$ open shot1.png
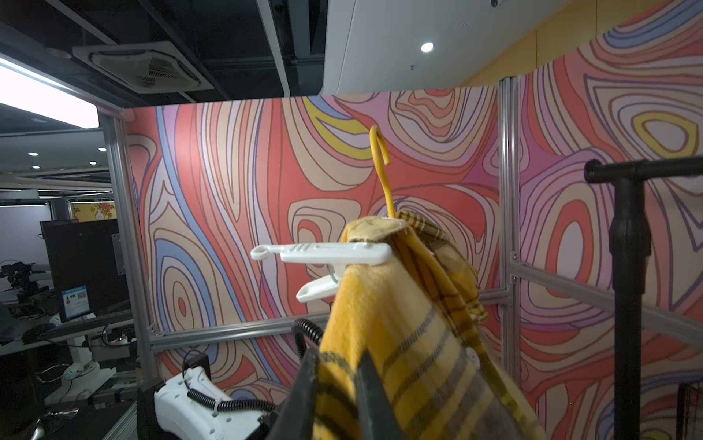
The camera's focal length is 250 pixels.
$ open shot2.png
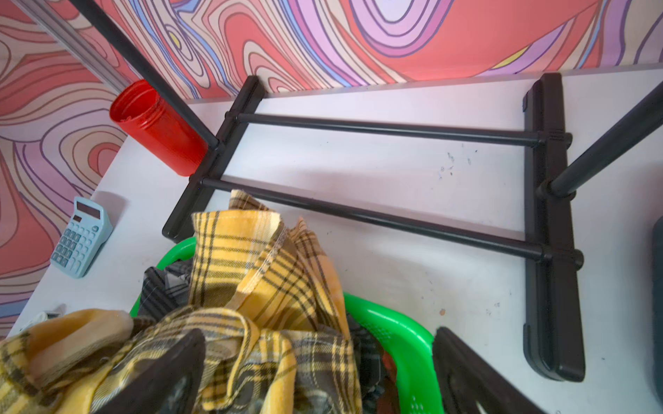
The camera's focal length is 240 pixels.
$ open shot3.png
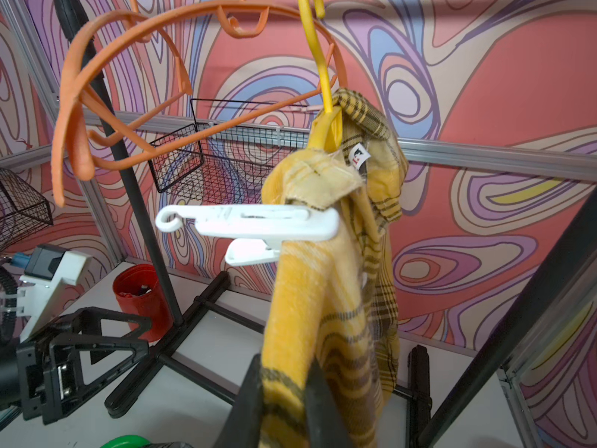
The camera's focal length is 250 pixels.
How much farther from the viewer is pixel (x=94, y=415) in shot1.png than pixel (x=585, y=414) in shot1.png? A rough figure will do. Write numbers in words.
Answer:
thirty-nine centimetres
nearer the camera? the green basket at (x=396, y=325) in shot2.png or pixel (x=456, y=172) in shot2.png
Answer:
the green basket at (x=396, y=325) in shot2.png
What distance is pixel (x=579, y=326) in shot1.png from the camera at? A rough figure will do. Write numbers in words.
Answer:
fifty-seven centimetres
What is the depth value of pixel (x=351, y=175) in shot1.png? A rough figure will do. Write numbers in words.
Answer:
sixty-eight centimetres
